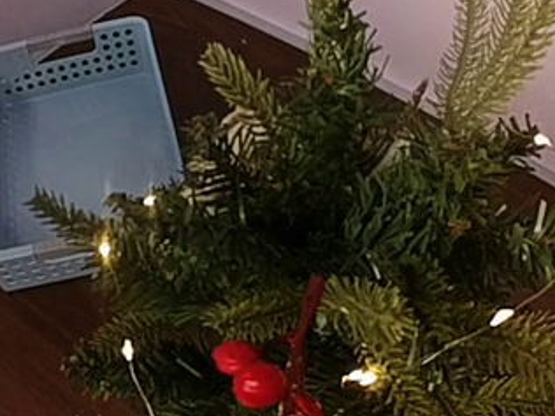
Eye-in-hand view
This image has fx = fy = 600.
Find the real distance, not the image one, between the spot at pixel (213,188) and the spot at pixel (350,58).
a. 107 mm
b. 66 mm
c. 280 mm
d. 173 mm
b
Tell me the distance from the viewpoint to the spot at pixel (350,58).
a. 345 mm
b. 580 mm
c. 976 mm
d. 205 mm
d
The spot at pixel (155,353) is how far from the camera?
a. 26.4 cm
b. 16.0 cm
a
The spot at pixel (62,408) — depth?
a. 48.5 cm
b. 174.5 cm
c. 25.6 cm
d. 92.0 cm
a
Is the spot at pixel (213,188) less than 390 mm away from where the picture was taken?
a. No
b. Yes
b
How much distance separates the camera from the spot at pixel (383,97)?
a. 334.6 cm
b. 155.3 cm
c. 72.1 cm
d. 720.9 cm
c
